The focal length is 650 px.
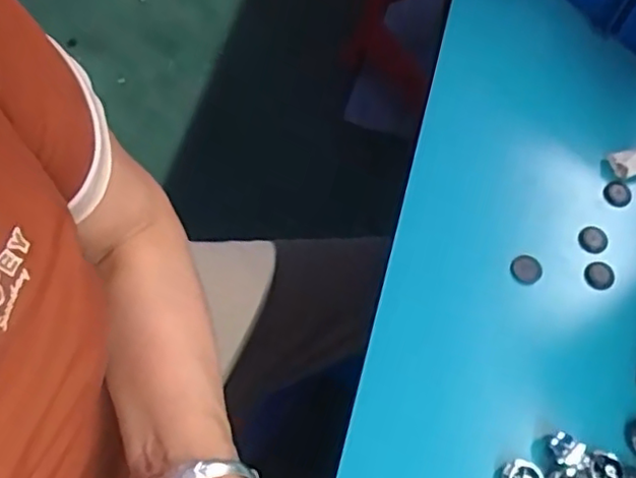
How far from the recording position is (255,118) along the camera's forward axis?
148.1 centimetres

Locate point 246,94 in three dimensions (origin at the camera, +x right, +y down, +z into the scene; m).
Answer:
(-0.162, -0.327, 1.474)

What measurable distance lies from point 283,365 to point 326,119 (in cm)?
83.6

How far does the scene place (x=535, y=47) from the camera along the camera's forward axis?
0.555 metres

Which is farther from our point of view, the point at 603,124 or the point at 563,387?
the point at 603,124

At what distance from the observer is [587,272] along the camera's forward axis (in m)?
0.477

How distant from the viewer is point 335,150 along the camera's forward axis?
1.431 m

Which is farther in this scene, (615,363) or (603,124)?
(603,124)

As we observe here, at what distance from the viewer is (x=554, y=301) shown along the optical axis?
469 millimetres

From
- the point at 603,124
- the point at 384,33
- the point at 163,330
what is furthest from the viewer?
the point at 384,33

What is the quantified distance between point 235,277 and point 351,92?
834mm

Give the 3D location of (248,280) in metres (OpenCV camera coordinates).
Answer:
(-0.068, 0.040, 0.633)

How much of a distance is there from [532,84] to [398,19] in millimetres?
785

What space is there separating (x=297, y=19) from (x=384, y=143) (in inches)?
13.28

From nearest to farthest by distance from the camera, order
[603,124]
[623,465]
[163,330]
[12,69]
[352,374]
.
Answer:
[12,69] → [163,330] → [623,465] → [603,124] → [352,374]

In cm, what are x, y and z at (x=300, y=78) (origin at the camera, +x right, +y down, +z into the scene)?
(-3.9, -34.8, 141.9)

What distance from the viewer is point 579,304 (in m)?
0.469

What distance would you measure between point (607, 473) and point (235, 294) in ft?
1.142

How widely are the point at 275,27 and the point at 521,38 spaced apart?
3.148ft

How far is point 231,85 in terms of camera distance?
4.844 ft

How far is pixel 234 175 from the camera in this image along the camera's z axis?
151.1 centimetres

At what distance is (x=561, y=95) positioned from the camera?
54.2 centimetres

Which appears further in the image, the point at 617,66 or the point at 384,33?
the point at 384,33
